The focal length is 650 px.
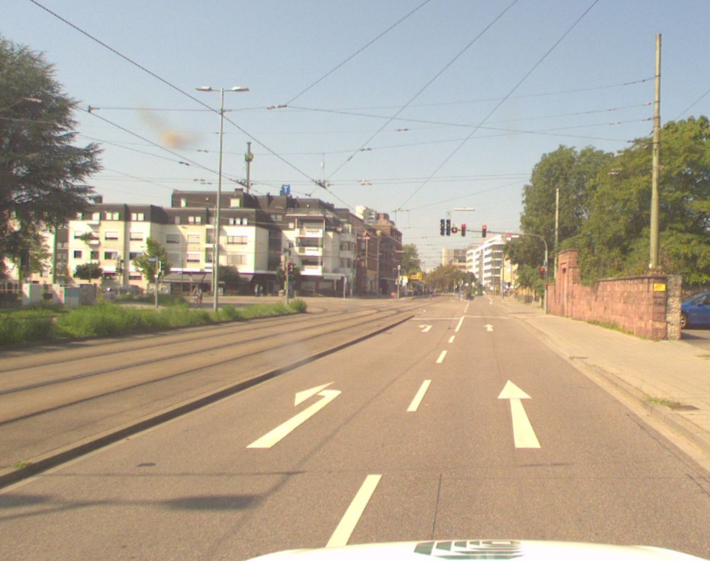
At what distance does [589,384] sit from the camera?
33.9 feet

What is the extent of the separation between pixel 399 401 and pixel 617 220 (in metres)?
36.6

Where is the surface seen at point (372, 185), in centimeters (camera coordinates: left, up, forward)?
(-89, 362, 2560)

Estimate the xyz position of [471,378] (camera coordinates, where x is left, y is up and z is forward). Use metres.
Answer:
(-2.22, -1.78, 11.70)

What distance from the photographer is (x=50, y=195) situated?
50.7 metres

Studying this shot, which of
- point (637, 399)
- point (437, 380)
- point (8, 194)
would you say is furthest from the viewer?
point (8, 194)

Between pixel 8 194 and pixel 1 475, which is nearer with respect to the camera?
pixel 1 475

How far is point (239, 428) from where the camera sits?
797 cm

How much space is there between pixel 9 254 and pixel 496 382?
50.2 meters

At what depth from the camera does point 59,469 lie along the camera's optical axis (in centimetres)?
654

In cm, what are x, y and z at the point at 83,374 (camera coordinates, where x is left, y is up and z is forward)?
(472, -168, 1269)

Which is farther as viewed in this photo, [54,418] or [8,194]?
[8,194]

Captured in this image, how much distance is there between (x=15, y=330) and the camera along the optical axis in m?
16.7

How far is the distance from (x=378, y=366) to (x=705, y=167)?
33.8 meters

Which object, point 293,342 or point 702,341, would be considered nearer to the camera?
point 702,341

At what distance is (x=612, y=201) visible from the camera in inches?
1596

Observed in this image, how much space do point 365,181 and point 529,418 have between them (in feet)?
59.2

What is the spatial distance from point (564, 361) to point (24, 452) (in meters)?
10.6

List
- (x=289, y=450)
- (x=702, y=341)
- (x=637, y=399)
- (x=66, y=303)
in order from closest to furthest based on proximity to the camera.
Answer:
(x=289, y=450) → (x=637, y=399) → (x=702, y=341) → (x=66, y=303)

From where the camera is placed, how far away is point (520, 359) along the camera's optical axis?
14.7m

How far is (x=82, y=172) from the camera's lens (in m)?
51.6

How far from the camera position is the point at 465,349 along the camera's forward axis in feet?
59.0

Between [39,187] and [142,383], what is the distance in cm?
4790
